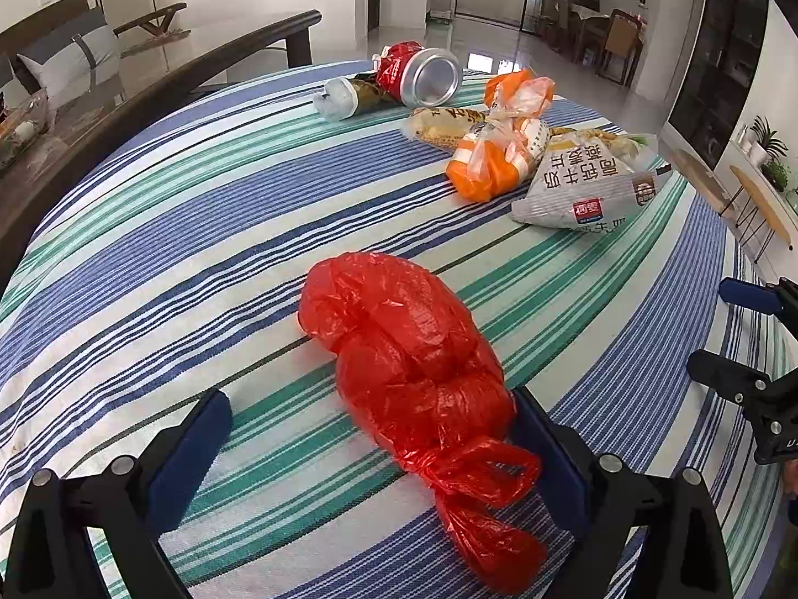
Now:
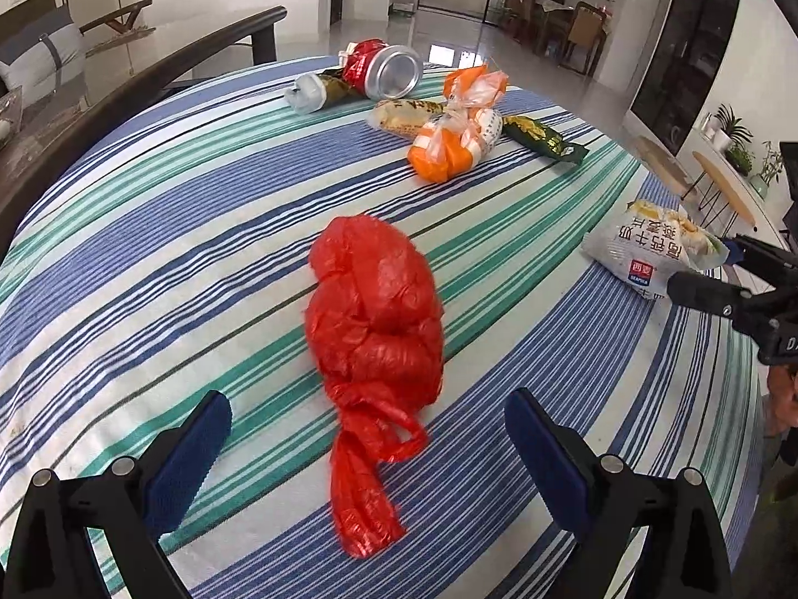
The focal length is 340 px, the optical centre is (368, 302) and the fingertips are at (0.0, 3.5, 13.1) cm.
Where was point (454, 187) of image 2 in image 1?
[497, 207]
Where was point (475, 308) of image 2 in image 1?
[520, 352]
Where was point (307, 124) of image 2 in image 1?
[337, 132]
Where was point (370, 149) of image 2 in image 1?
[404, 162]
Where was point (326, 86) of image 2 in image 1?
[358, 91]
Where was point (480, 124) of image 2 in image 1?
[527, 136]
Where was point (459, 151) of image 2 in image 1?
[503, 167]
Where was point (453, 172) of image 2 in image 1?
[497, 191]
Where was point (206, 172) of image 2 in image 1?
[225, 183]
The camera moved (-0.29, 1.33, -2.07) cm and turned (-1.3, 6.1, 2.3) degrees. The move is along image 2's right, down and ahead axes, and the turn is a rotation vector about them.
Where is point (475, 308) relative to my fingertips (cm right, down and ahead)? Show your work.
Match in image 1: (520, 352)
Lens distortion: too large to triangulate
Depth by eye ≈ 15.2 cm
Right of the camera ≈ 5.0 cm
Down from the camera ≈ 0.3 cm
Offset = (right, down, depth) − fingertips = (5.0, 0.3, 15.2) − (0.0, 3.5, 13.1) = (5.0, -3.2, 2.1) cm
Is that point where the fingertips would close? no
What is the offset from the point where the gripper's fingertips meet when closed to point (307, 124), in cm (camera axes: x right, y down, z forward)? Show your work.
Match in image 1: (337, 132)
Lens distortion: too large to triangulate
Depth by eye ≈ 23.9 cm
Right of the camera ≈ -4.8 cm
Down from the camera ≈ -14.0 cm
Offset = (right, down, depth) − fingertips = (-4.8, -14.0, 23.9) − (0.0, 3.5, 13.1) = (-4.8, -17.5, 10.8) cm
Is that point where the fingertips would close? no
